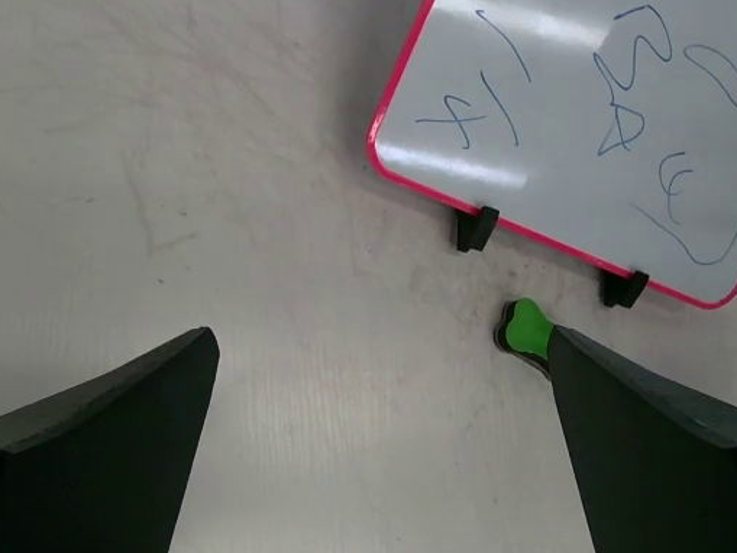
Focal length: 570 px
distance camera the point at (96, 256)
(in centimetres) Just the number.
32.2

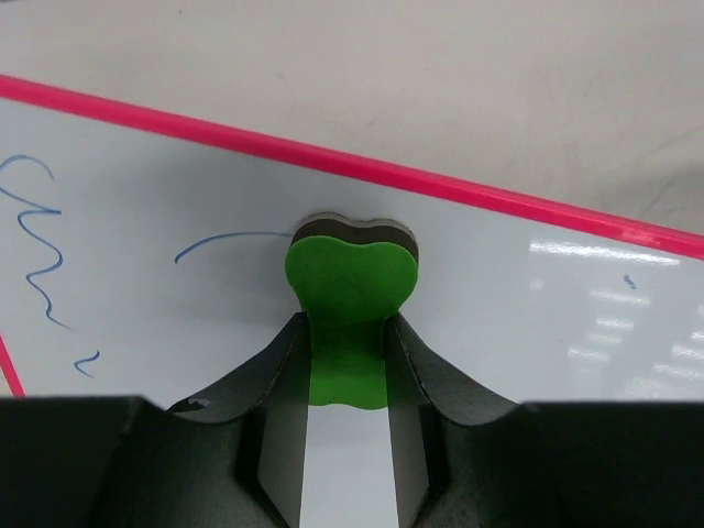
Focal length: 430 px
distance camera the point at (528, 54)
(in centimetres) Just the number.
33.0

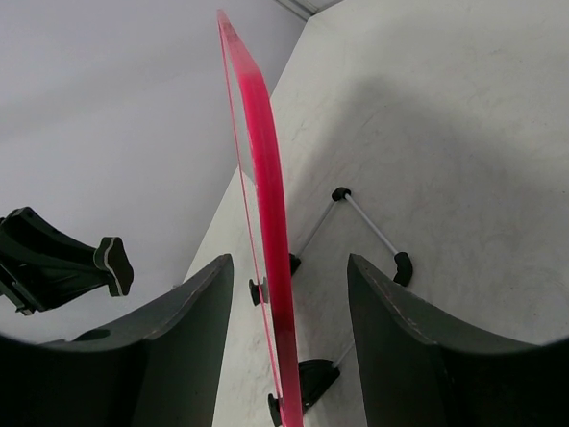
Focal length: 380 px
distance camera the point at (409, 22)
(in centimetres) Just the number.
41.8

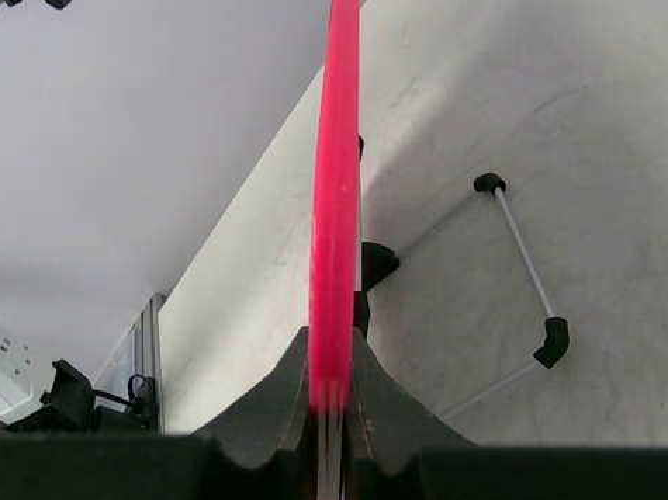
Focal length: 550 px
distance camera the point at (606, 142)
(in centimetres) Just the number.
31.4

